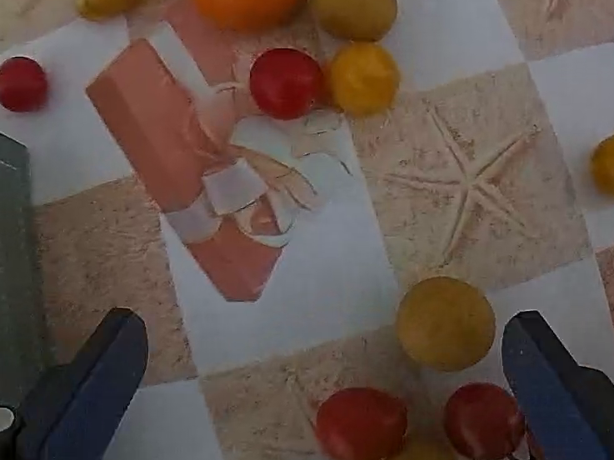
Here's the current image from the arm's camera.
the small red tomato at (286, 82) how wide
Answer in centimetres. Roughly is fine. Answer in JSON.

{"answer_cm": 2}

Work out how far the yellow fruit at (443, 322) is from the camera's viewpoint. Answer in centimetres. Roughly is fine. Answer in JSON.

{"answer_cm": 13}

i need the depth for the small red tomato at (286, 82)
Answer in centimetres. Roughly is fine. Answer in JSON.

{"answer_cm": 14}

